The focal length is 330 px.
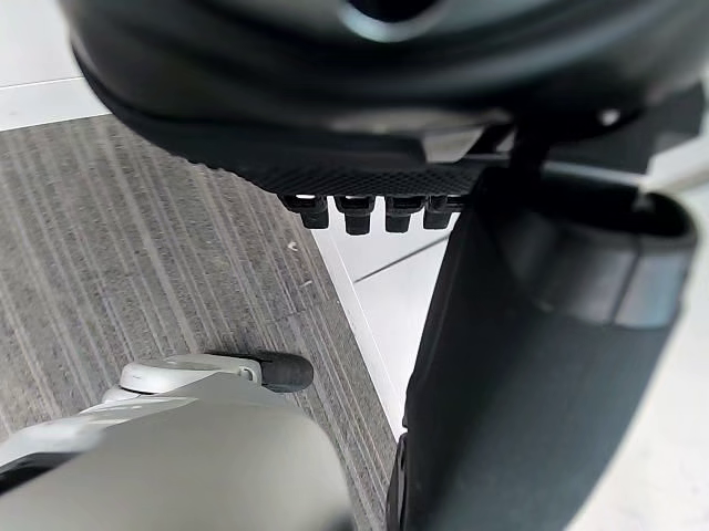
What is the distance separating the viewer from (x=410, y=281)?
41.3 cm

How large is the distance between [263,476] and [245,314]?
16.86 inches

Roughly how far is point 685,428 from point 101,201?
0.706 metres

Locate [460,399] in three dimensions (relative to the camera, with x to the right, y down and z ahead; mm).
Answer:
(14, 18, 52)

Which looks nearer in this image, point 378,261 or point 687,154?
point 687,154

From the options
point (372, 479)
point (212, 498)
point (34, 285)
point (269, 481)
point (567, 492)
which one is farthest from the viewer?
point (372, 479)

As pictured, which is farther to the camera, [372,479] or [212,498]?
[372,479]

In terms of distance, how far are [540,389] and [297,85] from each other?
0.052 meters

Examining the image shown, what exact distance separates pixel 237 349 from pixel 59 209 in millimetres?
325

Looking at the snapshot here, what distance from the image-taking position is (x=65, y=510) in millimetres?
107

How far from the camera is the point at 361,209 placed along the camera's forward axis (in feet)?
0.359

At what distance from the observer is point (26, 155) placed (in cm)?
46.5

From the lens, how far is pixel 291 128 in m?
0.049

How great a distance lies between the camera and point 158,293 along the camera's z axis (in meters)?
0.512

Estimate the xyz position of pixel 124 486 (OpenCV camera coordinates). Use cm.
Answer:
(-9.2, 7.6, 12.2)

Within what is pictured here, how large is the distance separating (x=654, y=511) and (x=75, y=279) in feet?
2.286

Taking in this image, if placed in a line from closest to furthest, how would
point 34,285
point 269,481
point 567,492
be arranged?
1. point 567,492
2. point 269,481
3. point 34,285

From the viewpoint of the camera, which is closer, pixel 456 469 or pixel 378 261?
pixel 456 469

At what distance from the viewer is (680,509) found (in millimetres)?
222

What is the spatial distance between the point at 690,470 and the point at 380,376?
436 mm

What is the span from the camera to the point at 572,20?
1.39 inches

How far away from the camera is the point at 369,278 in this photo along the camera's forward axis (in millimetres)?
499

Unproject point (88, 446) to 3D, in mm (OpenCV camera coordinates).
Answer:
(-120, 70, 139)
